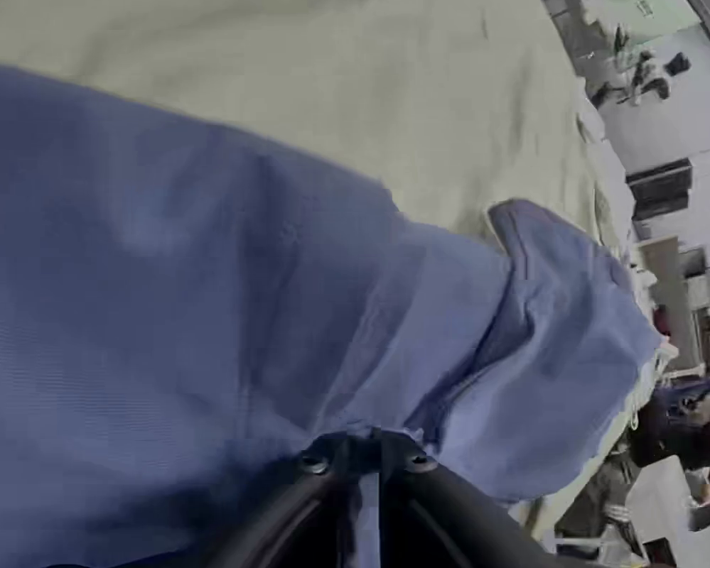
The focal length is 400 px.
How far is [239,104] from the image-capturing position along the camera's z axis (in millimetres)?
109

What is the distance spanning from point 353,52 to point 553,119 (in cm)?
33.9

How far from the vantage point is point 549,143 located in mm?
349

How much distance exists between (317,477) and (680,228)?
226.39 inches

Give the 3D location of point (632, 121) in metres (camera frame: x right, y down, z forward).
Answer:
(3.134, -1.789, 3.601)

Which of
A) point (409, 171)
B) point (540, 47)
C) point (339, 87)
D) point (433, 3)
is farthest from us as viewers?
point (540, 47)

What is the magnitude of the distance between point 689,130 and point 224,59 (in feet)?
17.306

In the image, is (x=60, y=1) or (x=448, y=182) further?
(x=448, y=182)

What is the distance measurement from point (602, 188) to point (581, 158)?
0.185 feet

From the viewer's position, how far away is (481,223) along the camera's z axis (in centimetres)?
21.0

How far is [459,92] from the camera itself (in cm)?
21.8

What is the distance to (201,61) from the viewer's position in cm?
9.9

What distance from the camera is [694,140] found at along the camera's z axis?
3.367 meters

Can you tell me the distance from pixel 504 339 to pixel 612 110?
4.895 meters

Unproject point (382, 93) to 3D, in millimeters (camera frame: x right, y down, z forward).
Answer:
(12, -82, 161)

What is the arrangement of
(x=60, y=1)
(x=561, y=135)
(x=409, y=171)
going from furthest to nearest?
(x=561, y=135)
(x=409, y=171)
(x=60, y=1)

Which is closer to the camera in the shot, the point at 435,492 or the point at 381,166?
the point at 435,492

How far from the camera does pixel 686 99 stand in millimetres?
3145

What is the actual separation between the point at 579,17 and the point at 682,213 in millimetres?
2742

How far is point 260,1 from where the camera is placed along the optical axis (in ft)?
0.379

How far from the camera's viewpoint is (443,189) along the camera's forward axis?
188 millimetres

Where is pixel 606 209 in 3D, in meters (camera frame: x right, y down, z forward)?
(0.340, -0.096, 0.472)

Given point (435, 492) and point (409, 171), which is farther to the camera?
point (409, 171)
